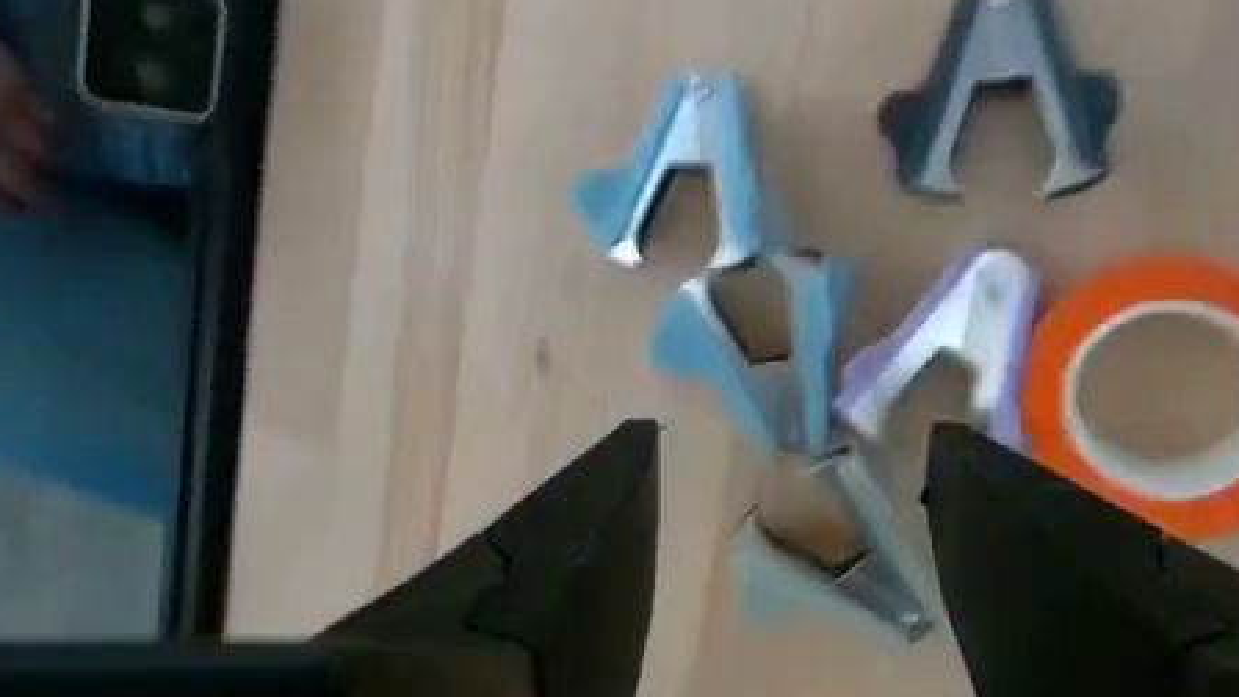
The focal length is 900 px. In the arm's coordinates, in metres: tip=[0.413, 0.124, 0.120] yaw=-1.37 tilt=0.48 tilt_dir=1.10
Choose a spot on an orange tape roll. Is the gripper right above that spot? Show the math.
Orange tape roll: at (1176, 391)
Spot straight below the gripper: (945, 362)
Error right in the image ≈ 0.053 m
Error up in the image ≈ -0.007 m
Image right, in the arm's axes = (cos(yaw), sin(yaw)) = (cos(-1.37), sin(-1.37)) = (0.199, -0.980)
Image up, in the arm's axes = (-sin(yaw), cos(yaw)) = (0.980, 0.199)
Move = error right · image right + error up · image up = 0.053 · (0.199, -0.980) + (-0.007) · (0.980, 0.199) = (0.004, -0.053) m
Target = tip + move = (0.413, 0.124) + (0.004, -0.053) = (0.417, 0.071) m
Length of the move = √(0.004² + (-0.053)²) = 0.053 m
Lined up (within 0.02 m)? 0.053 ≥ 0.02, so no
